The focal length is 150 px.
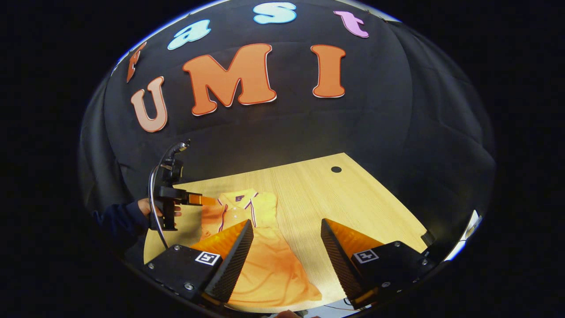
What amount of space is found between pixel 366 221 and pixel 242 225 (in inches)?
16.43

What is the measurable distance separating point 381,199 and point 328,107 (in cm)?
48.7

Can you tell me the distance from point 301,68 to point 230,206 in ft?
2.129

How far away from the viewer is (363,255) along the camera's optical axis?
63 mm

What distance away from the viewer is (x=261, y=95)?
471 millimetres

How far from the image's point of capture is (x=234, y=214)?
0.448 meters

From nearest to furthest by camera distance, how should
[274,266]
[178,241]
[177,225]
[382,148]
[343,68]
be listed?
[274,266], [178,241], [177,225], [343,68], [382,148]

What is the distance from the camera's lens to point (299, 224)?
0.405 meters

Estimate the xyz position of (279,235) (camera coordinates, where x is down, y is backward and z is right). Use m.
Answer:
(0.242, -0.367, -0.010)

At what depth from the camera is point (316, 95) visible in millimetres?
508

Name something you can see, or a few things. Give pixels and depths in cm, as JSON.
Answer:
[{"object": "shirt", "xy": [269, 265], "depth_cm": 27.5}]

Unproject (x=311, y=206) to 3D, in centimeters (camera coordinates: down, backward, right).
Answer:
(17.4, -46.7, 9.9)

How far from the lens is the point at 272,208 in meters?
0.461

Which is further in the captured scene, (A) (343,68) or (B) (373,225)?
(A) (343,68)

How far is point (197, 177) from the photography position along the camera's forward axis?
648mm

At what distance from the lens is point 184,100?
401mm

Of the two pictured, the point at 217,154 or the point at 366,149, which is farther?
the point at 366,149

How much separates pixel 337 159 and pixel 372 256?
0.717 metres
